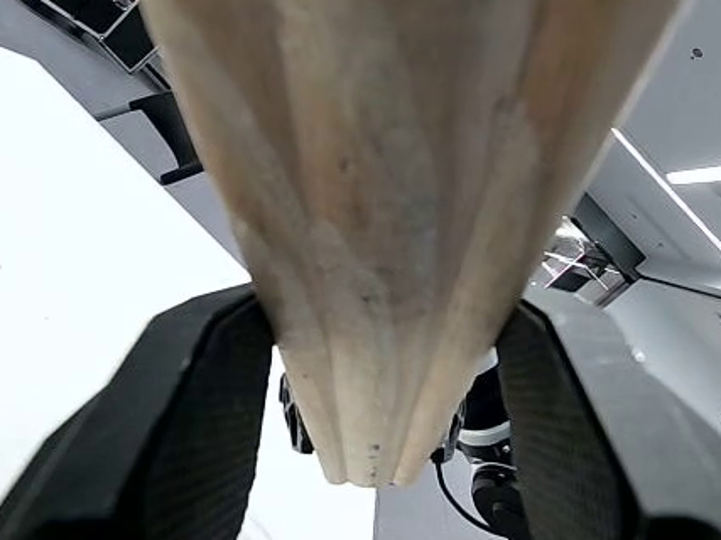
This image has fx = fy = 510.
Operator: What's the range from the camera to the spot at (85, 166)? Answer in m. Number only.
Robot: 0.582
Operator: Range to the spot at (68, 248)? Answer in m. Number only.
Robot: 0.441
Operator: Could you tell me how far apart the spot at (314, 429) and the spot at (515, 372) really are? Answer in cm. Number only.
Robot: 5.9
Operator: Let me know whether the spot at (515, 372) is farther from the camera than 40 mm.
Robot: Yep.
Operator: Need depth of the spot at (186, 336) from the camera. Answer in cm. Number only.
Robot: 7.2
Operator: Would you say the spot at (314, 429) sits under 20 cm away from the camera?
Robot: Yep.
